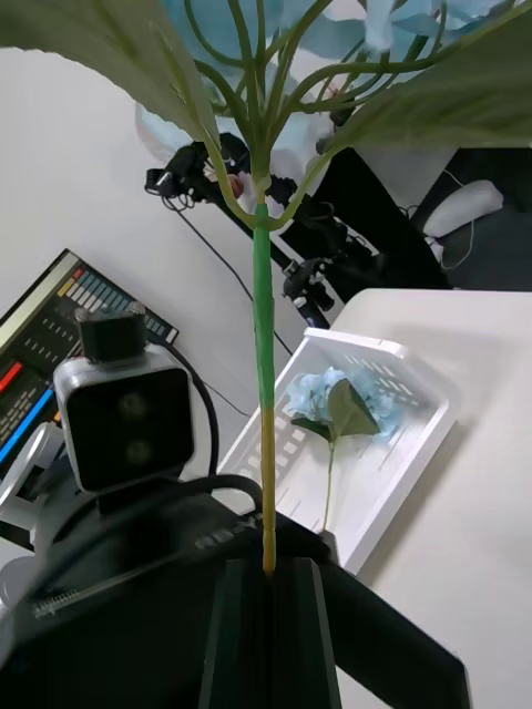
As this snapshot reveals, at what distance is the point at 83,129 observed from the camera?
1845 millimetres

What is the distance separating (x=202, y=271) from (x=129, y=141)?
0.655 metres

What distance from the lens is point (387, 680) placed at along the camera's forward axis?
0.395 ft

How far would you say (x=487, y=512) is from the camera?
0.427 metres

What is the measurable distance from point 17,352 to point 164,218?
2.869 feet

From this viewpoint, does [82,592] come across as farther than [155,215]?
No

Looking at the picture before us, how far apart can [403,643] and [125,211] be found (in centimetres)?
210.2

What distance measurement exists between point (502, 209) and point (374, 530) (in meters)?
1.931

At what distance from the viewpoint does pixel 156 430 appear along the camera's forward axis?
0.490ft

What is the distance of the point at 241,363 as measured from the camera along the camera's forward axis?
7.563 ft

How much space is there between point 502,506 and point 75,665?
41.7 centimetres

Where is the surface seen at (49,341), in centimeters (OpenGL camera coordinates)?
(-88.5, 6.0, -182.0)

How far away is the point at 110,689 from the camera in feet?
0.394

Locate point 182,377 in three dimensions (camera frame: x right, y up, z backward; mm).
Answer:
(-26, -7, -147)

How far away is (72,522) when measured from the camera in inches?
7.20

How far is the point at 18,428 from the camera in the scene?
1.668m

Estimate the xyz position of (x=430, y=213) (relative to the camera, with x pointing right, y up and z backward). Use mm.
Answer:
(903, 758, -2299)

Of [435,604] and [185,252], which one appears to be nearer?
[435,604]

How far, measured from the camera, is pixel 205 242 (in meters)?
2.057

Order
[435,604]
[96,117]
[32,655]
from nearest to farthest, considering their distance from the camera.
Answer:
[32,655] → [435,604] → [96,117]

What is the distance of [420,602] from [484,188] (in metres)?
2.064

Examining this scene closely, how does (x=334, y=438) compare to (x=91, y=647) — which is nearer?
(x=91, y=647)

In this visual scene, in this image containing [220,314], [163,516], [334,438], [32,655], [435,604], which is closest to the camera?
[32,655]
